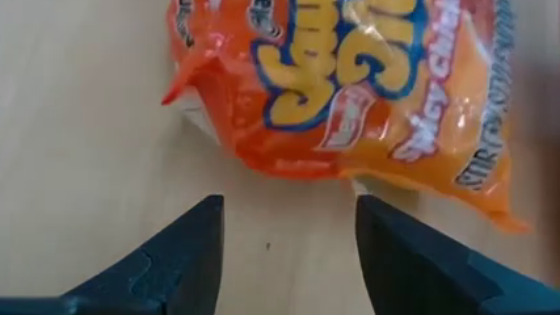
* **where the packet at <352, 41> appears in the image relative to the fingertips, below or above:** above
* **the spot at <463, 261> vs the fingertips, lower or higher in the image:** lower
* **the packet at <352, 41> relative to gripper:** 18 mm to the right; 40 mm up; 22 mm forward
